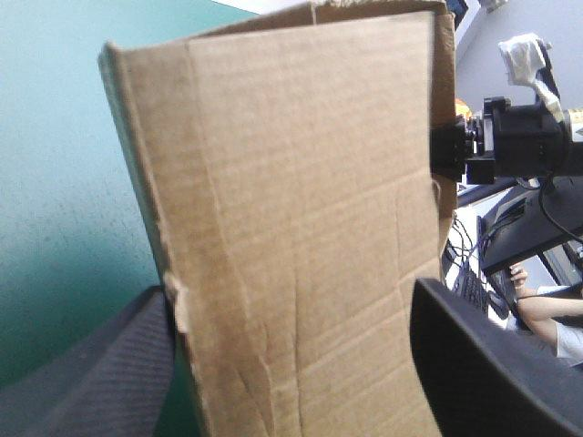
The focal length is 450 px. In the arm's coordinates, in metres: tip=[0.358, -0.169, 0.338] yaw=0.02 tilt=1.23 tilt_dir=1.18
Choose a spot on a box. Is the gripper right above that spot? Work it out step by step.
Box: pixel (274, 131)
Going straight down, the gripper lands at: (248, 332)
Error right in the image ~ -0.023 m (measured parallel to the ground, though from here the point appears right of the landing spot)
Error up in the image ~ 0.040 m
Image right, in the arm's axes = (cos(yaw), sin(yaw)) = (cos(0.02), sin(0.02)) = (1.000, 0.020)
Image up, in the arm's axes = (-sin(yaw), cos(yaw)) = (-0.020, 1.000)
Move = error right * image right + error up * image up = -0.023 * (1.000, 0.020) + 0.040 * (-0.020, 1.000) = (-0.024, 0.040) m
Goal = tip + move = (0.358, -0.169) + (-0.024, 0.040) = (0.334, -0.129) m
Distance to move = sqrt((-0.024)**2 + 0.040**2) = 0.047 m
Lined up (within 0.02 m)? 0.047 >= 0.02, so no
